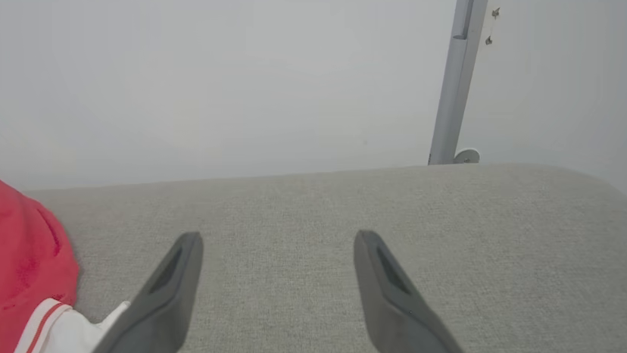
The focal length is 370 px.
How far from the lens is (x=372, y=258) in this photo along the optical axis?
0.092m

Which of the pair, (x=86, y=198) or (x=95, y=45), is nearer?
(x=86, y=198)

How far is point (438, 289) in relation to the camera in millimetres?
284

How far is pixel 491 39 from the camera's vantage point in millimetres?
625

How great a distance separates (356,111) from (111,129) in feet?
1.234

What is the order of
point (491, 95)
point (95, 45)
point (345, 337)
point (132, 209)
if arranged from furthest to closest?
point (491, 95)
point (95, 45)
point (132, 209)
point (345, 337)

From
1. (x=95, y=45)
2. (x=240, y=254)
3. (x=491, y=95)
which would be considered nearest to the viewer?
(x=240, y=254)

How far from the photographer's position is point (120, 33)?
0.481 metres

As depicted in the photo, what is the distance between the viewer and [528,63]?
0.655m

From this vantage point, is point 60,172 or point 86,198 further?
point 60,172

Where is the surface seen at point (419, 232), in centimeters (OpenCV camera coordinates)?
(9.1, 4.9, 33.8)

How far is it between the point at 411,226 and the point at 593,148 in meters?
0.623

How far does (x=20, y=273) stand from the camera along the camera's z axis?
0.265 meters

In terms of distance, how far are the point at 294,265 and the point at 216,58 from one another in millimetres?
342

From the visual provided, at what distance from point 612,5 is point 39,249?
2.749 feet

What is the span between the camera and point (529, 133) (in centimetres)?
73.1

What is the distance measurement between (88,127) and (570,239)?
605mm

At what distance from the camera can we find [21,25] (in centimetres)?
45.5

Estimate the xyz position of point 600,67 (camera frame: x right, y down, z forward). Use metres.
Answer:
(0.482, -0.185, 0.680)

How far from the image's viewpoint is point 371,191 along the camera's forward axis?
1.309ft

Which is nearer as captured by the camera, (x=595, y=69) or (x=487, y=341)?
(x=487, y=341)

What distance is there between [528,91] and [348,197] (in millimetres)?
473

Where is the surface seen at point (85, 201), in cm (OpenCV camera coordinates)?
(-25.1, 2.8, 39.1)
